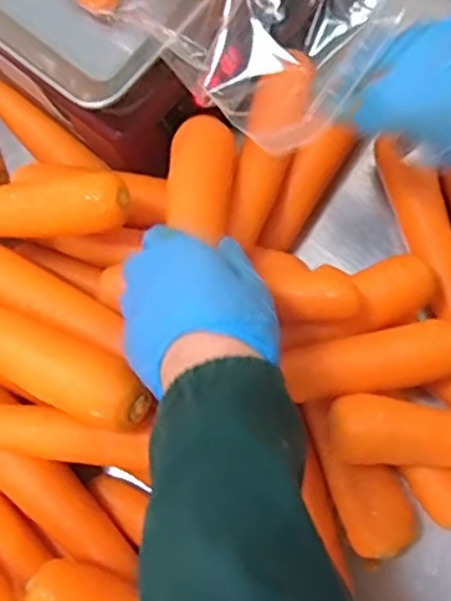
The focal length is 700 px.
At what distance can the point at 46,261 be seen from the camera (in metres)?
0.545

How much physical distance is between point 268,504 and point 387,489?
0.178 metres

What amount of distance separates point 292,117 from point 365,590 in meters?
0.319

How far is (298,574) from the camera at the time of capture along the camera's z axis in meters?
0.288

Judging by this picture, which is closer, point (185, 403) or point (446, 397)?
point (185, 403)

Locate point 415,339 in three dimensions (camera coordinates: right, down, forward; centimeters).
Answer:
(12.3, 2.6, 43.8)

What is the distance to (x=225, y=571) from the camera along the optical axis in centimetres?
27.4

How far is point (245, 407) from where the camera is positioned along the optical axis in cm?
31.5

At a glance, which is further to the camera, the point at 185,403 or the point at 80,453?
the point at 80,453

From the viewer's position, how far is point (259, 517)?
0.958ft

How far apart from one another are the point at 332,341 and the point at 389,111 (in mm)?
144

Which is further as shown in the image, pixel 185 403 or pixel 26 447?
pixel 26 447

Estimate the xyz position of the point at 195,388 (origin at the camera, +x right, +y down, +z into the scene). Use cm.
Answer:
(-1.3, 4.1, 31.9)

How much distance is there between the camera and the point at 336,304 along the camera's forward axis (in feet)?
1.407

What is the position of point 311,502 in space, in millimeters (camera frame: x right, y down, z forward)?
(61, 142, 475)

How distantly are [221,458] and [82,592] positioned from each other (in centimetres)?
19.0

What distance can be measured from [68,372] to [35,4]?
0.289 meters

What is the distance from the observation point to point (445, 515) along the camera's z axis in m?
0.452

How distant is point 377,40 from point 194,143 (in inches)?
5.72

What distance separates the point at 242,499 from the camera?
29.2cm

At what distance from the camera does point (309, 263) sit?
0.542 meters
